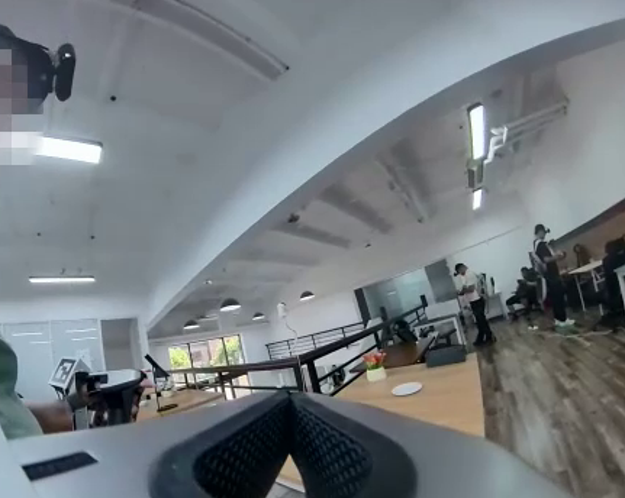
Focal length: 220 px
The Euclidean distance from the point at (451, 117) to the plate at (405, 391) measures 3621 mm.
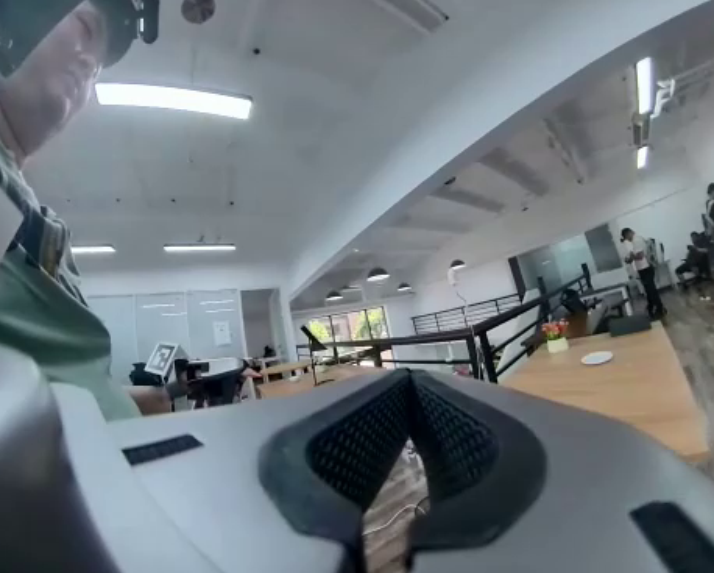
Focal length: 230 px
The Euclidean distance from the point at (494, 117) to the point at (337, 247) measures 2369 mm.
